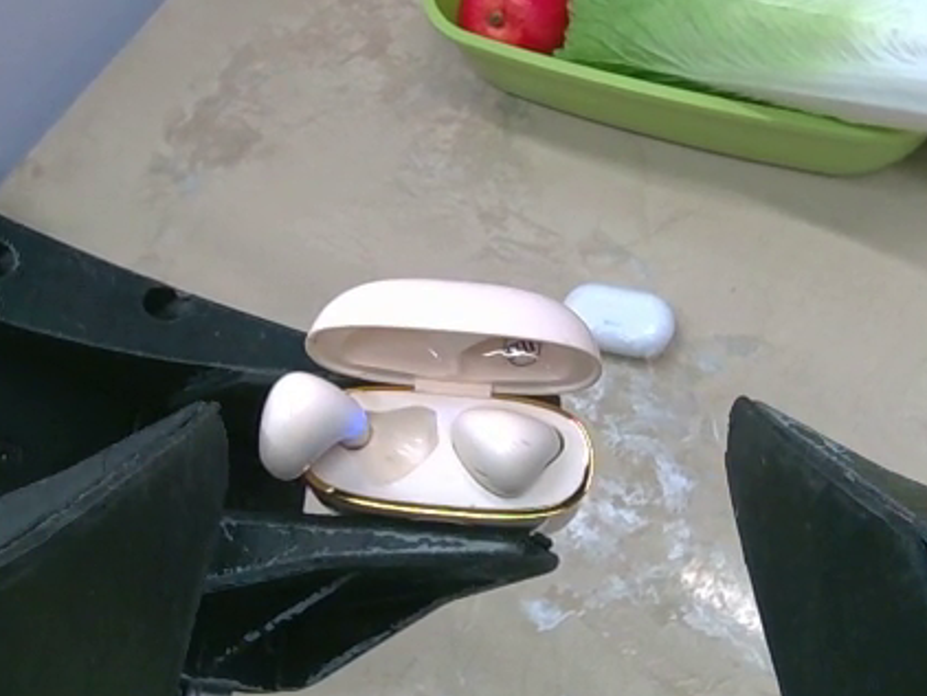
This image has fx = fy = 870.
Right now, the case at <420, 508> is 0.019 metres from the gripper tips.
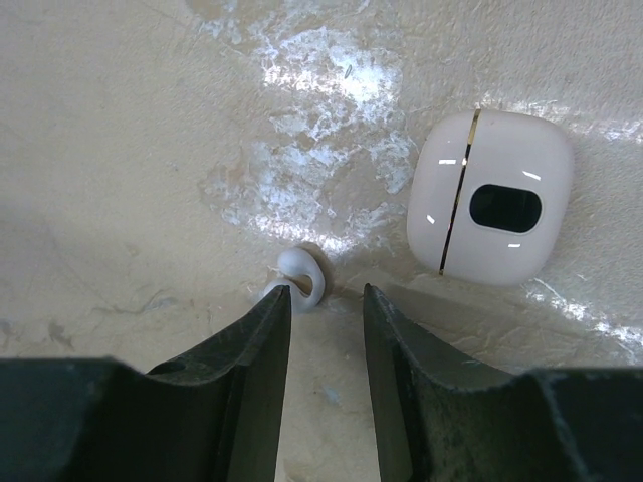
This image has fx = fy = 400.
Right now, the tiny white earbud at <301, 273> is 0.022 metres from the gripper tips.
